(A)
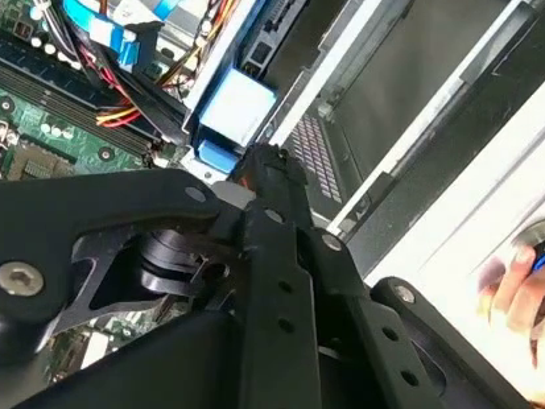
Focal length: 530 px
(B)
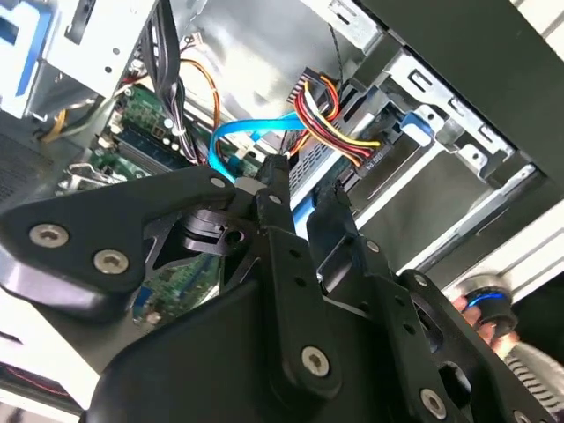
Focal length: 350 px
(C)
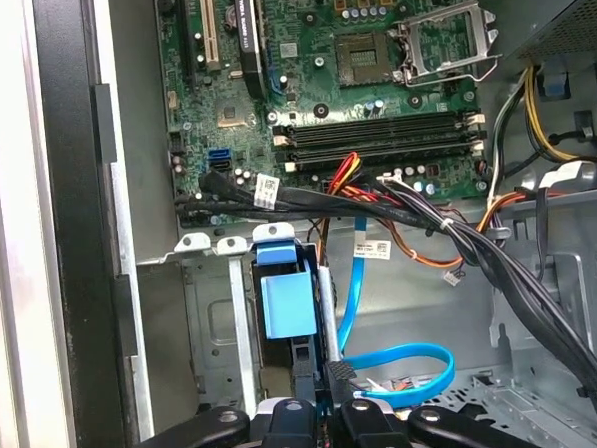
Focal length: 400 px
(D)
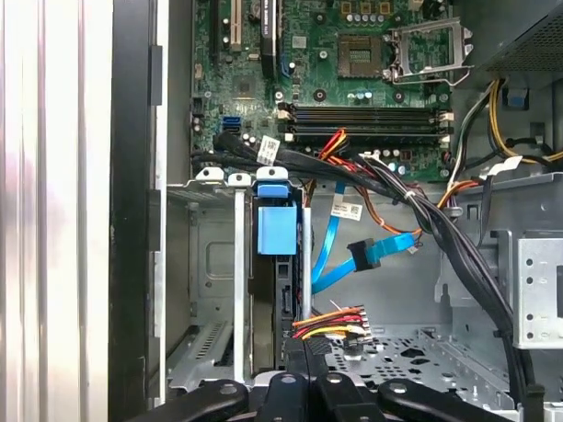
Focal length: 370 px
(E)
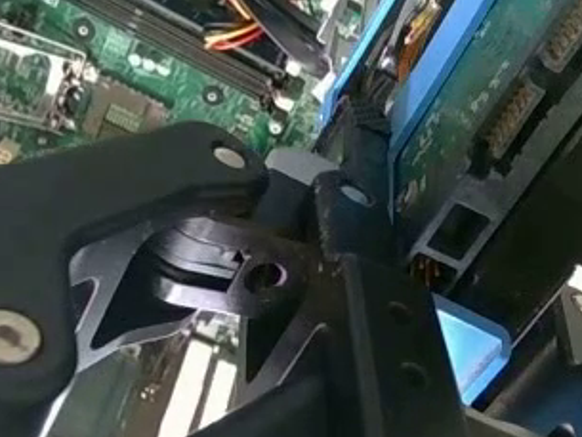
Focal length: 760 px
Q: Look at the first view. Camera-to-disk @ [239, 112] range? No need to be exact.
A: The camera is 0.21 metres from the disk @ [239, 112].
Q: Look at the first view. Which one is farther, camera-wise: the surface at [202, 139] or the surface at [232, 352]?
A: The surface at [202, 139] is the farther one.
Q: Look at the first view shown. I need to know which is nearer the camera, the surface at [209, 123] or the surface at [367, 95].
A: The surface at [209, 123] is closer.
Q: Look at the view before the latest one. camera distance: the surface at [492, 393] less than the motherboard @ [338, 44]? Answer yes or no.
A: yes
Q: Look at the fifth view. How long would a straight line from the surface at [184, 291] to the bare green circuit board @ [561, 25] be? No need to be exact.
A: Close to 0.06 metres.
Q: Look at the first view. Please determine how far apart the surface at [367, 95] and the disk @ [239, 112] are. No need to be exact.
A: My estimate is 0.14 metres.
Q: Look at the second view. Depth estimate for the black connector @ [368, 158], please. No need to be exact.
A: The black connector @ [368, 158] sits about 0.19 metres away.
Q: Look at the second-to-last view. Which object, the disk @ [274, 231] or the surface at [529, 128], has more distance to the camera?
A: It would be the surface at [529, 128].
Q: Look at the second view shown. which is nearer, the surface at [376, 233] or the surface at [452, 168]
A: It's the surface at [452, 168].
